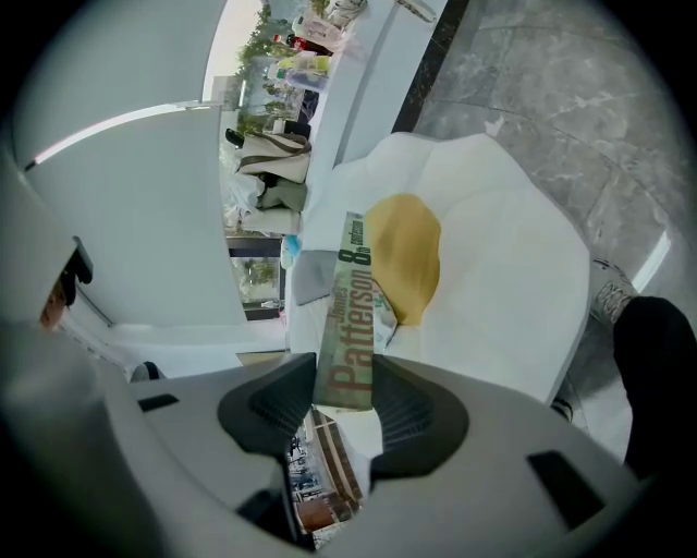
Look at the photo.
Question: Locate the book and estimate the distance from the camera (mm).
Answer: (352, 305), 113 millimeters

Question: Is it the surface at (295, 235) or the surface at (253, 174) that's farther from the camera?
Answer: The surface at (295, 235)

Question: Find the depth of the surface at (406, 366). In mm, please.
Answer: 68 millimeters

